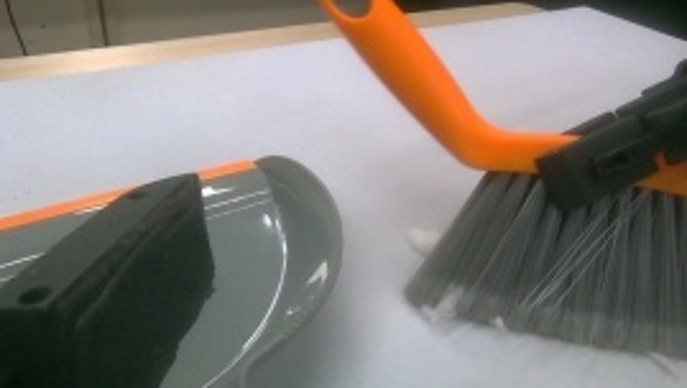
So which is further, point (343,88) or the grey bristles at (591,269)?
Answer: point (343,88)
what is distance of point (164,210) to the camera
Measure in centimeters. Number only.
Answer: 8.4
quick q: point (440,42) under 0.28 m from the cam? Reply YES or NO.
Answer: NO
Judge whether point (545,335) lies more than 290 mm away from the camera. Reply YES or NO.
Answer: NO
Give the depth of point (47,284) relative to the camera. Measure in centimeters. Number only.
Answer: 6.9
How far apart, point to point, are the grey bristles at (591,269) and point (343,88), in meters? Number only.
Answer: 0.240
